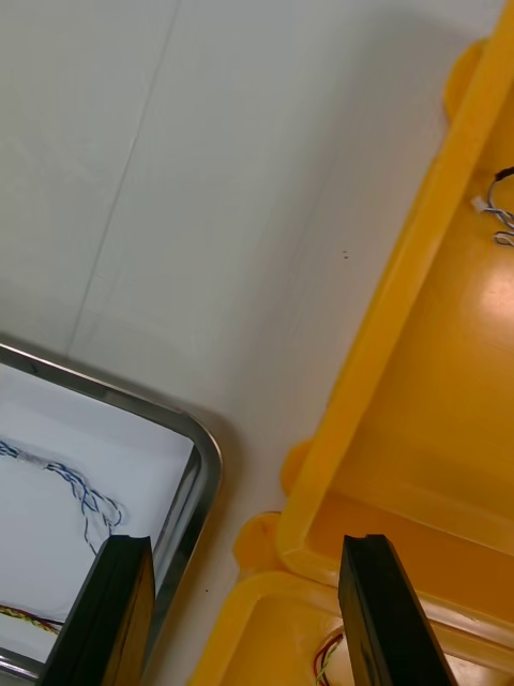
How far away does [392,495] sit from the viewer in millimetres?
281

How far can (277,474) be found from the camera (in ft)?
0.923

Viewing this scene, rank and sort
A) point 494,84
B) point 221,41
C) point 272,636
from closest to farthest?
point 494,84
point 221,41
point 272,636

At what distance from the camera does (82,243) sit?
255 mm

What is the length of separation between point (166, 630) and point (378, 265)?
0.972ft

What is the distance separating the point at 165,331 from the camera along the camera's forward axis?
0.869 feet

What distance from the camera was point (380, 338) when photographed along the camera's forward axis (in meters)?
0.194

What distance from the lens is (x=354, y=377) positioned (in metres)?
0.198

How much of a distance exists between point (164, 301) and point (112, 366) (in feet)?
0.176

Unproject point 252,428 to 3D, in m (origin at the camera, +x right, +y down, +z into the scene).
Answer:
(0.003, 0.056, 0.276)

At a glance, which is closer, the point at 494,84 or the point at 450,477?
the point at 494,84

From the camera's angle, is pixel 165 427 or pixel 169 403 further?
pixel 169 403

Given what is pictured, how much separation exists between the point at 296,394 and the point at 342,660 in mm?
204

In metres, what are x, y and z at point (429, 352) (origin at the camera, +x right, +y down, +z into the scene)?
(0.113, 0.006, 0.262)

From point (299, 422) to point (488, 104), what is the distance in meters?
0.193

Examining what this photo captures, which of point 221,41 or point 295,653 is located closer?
point 221,41

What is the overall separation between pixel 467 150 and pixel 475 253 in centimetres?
8.8

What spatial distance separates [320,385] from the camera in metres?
0.270

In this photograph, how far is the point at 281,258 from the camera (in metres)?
0.255

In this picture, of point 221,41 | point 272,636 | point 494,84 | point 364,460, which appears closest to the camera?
point 494,84

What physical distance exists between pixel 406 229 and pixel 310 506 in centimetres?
14.0

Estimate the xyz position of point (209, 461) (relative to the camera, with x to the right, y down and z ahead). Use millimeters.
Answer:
(-22, 69, 245)

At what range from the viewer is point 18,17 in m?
0.233
